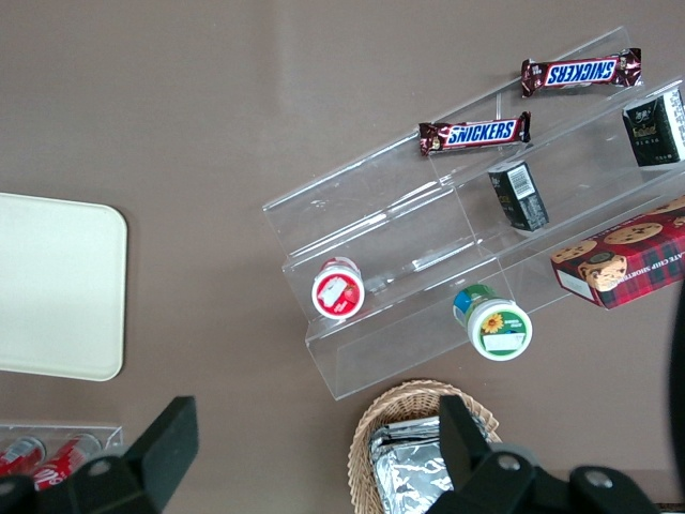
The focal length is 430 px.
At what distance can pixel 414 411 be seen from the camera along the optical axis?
1.977 feet

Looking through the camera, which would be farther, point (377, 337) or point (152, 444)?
point (377, 337)

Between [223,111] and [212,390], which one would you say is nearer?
[223,111]

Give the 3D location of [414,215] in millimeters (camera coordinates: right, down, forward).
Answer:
(87, -51, 564)

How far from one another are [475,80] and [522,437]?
50.7 cm

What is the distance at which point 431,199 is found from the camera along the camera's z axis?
0.557 meters

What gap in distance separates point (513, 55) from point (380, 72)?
0.165m

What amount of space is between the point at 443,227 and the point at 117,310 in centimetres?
46.4

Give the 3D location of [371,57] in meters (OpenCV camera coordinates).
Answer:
(0.028, -0.245, 0.531)

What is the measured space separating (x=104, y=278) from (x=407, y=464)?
0.470m

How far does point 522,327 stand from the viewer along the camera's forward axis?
1.147 feet

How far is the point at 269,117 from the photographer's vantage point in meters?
0.546

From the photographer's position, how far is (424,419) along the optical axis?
562mm

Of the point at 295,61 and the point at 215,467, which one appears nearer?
the point at 295,61

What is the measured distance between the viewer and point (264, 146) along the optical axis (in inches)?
21.73

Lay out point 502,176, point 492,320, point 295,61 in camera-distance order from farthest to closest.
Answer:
1. point 295,61
2. point 502,176
3. point 492,320

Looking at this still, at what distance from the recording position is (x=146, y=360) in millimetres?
608

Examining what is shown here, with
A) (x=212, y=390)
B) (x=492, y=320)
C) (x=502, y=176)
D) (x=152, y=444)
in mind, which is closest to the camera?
(x=152, y=444)

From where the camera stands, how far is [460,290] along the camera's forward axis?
0.454m

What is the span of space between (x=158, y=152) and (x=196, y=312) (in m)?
0.220

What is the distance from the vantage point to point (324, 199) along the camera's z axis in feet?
1.836

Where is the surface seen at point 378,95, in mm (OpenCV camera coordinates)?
(37, -201, 539)

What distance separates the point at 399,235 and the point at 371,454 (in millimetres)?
289
